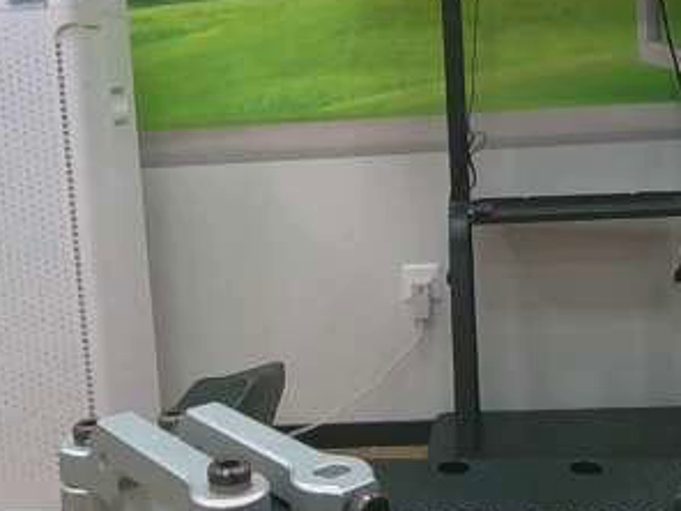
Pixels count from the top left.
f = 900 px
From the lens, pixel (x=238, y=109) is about 83 in away.
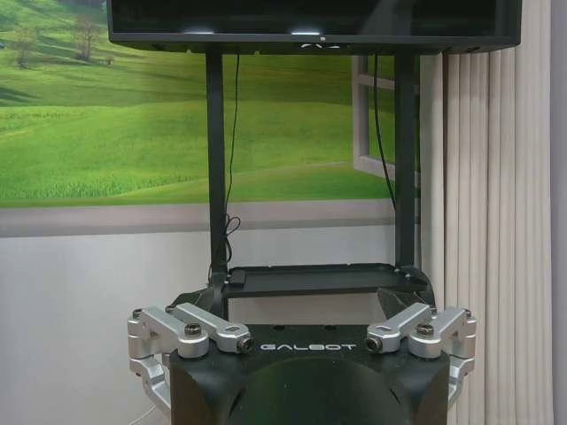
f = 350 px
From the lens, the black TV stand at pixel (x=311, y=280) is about 34 in away.
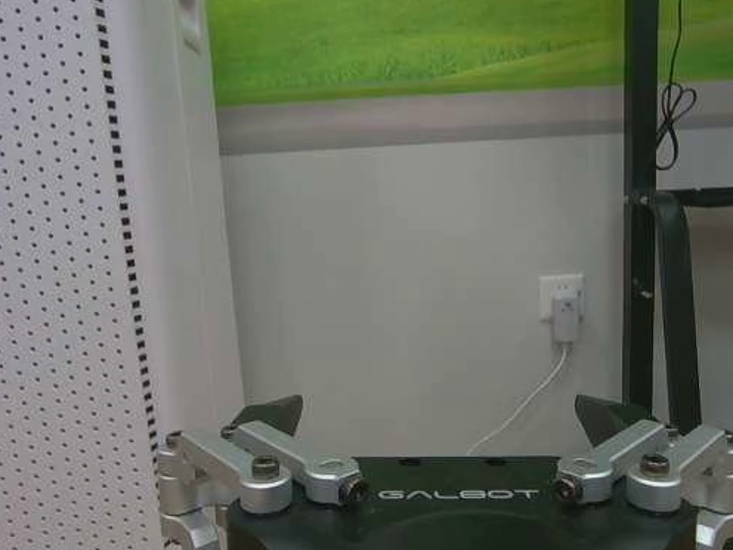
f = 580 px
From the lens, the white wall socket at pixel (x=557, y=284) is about 43 in away.
